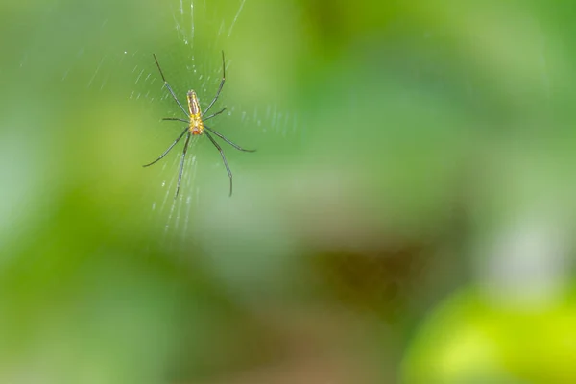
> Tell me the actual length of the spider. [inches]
The object referred to as the spider is roughly 3.0 inches long.
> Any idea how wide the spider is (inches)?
The breadth of the spider is about 2.1 inches.
